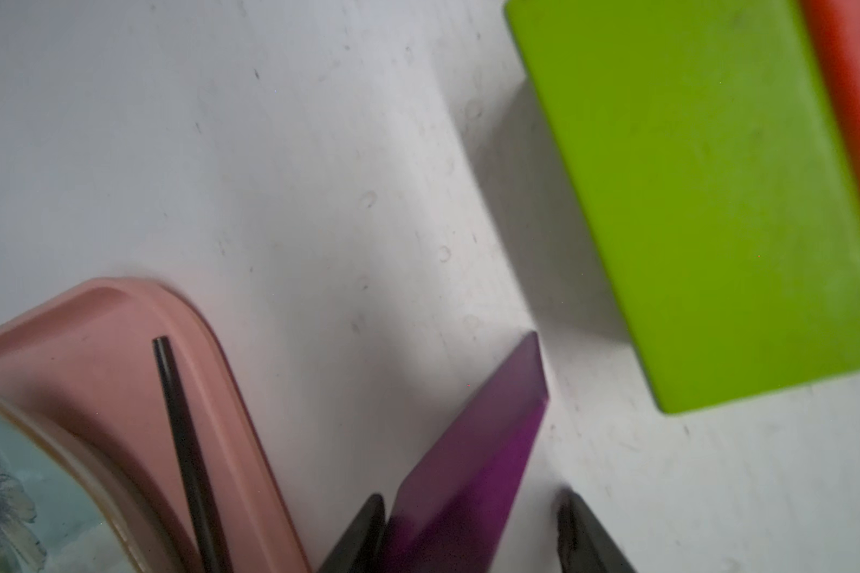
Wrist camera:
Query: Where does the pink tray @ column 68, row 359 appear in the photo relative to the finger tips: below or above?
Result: above
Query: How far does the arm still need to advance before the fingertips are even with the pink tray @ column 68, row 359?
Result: 64 mm
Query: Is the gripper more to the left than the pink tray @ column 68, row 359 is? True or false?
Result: false
